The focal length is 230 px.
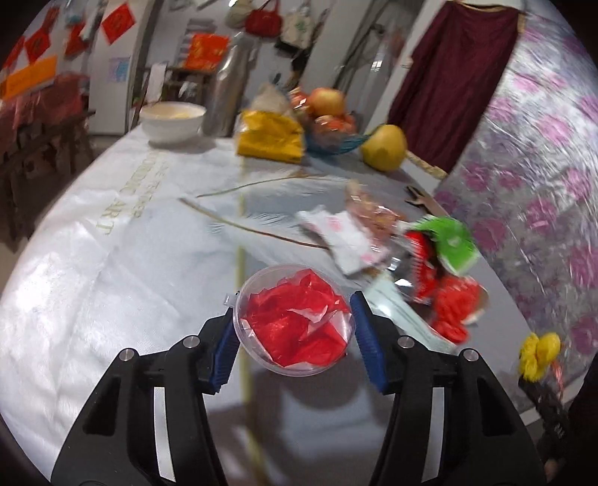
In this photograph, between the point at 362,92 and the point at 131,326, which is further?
the point at 362,92

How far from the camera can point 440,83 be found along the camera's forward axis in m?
0.709

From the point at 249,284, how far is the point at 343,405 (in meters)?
0.114

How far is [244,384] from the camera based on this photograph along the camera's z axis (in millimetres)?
124

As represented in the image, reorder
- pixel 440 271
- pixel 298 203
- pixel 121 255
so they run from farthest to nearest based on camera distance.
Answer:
pixel 298 203, pixel 440 271, pixel 121 255

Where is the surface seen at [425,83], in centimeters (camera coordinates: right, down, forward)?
(60.1, -75.0, 79.5)

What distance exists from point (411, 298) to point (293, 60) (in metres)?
2.388

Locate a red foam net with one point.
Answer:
(455, 303)

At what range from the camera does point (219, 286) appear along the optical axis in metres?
0.174

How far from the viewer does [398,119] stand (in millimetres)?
958

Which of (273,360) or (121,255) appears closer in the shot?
(273,360)

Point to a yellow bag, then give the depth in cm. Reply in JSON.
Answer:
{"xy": [269, 138], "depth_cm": 37.3}

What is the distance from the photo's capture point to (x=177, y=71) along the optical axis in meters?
1.348

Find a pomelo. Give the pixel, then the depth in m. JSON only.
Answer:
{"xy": [385, 146], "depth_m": 0.519}

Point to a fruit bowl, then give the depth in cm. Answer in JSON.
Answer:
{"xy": [329, 119], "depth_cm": 43.7}

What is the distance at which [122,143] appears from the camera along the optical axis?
281 millimetres

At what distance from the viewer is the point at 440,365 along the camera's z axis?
63mm

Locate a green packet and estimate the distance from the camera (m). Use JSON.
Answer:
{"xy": [452, 239], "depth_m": 0.216}

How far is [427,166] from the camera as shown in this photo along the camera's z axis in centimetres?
80.9

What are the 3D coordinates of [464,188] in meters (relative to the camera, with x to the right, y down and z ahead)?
(0.557, -0.174, 0.625)

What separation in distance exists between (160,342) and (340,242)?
0.187 meters

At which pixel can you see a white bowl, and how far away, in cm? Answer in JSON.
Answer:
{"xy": [172, 119], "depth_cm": 27.0}

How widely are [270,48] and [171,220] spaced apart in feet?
7.570
